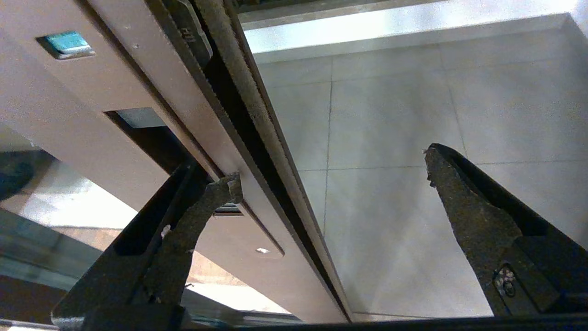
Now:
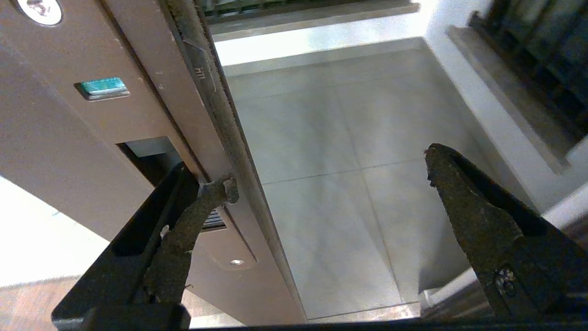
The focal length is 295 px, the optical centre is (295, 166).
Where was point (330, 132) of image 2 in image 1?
[437, 122]
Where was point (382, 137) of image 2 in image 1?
[499, 135]
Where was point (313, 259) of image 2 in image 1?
[403, 252]
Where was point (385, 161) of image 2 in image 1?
[499, 161]
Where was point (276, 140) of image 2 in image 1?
[375, 124]
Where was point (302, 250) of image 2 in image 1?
[392, 240]
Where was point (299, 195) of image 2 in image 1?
[395, 184]
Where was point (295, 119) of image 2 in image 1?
[398, 104]
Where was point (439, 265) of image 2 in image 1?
out of view
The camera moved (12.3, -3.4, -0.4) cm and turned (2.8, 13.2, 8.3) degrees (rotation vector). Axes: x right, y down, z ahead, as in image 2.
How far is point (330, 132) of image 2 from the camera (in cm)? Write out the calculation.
Same point in image 1: (437, 122)
Lens distortion: small
Without the rotation = (437, 122) rotated by (-2.8, -13.2, -8.3) degrees = (354, 126)
Disparity in x = 354 - 330 = 24 px
Pixels from centre = 354 - 295 = 59 px
Depth = (focal length * move right - pixels from centre * move ahead) / disparity = (295 * 12.3 - 59 * (-0.4)) / 24 = (3628.5 - (-23.6)) / 24 = 3652.1 / 24 = 152.2 cm
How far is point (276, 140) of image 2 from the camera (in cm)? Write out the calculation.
Same point in image 1: (375, 124)
Lens distortion: small
Without the rotation = (375, 124) rotated by (-2.8, -13.2, -8.3) degrees = (300, 134)
Disparity in x = 300 - 276 = 24 px
Pixels from centre = 300 - 295 = 5 px
Depth = (focal length * move right - pixels from centre * move ahead) / disparity = (295 * 12.3 - 5 * (-0.4)) / 24 = (3628.5 - (-2)) / 24 = 3630.5 / 24 = 151.3 cm
